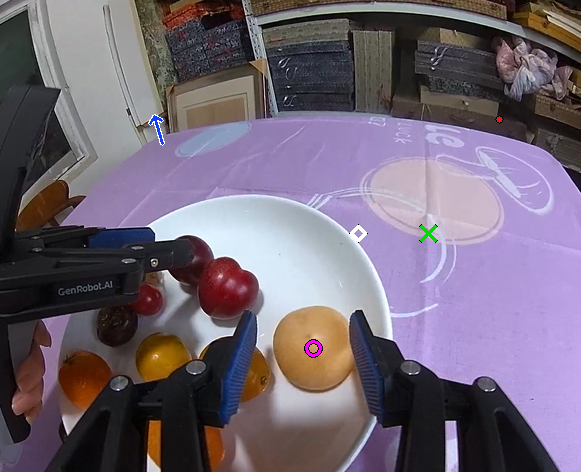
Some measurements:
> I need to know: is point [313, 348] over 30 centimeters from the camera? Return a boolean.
false
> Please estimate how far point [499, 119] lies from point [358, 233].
107.6 centimeters
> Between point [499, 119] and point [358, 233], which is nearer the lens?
point [358, 233]
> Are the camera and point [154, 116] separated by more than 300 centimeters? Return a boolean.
false
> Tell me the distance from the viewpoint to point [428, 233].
21.3 centimeters
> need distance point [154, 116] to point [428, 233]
159.1 centimeters
